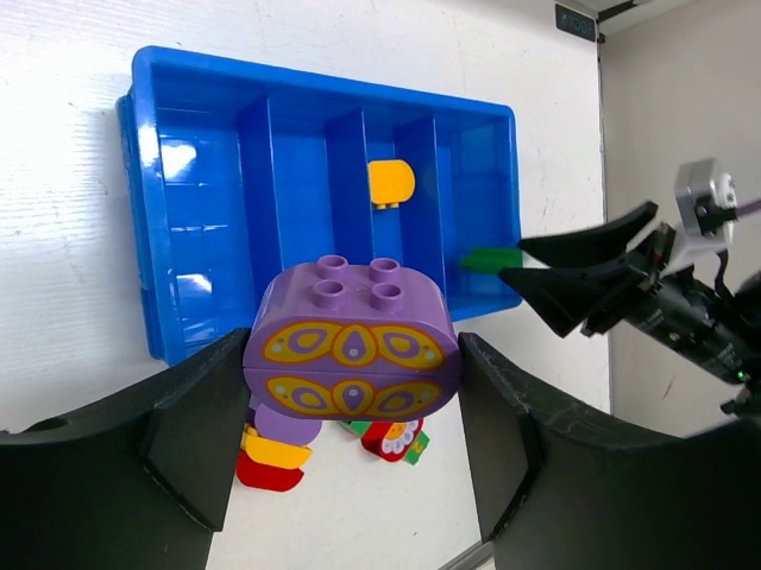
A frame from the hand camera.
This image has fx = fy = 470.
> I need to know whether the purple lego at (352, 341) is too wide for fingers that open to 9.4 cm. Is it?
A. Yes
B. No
B
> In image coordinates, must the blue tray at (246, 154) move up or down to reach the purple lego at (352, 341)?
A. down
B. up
A
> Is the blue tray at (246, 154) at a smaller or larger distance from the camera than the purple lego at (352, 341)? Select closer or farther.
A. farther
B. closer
A
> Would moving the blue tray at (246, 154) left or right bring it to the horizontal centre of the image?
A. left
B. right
B
